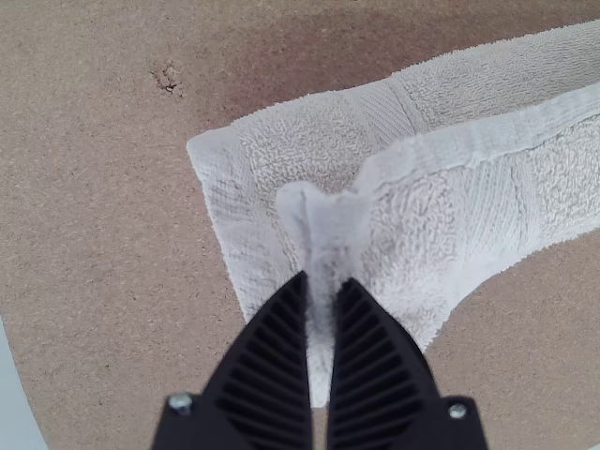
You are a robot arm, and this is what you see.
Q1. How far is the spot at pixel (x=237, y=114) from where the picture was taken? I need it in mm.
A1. 224 millimeters

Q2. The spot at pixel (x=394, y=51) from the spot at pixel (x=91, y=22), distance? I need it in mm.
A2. 151 millimeters

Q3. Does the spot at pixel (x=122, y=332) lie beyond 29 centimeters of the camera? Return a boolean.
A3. False

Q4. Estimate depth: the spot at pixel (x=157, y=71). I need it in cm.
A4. 21.9 centimeters

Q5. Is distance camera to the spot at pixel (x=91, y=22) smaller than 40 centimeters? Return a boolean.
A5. True

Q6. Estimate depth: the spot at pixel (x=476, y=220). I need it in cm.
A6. 15.4 centimeters

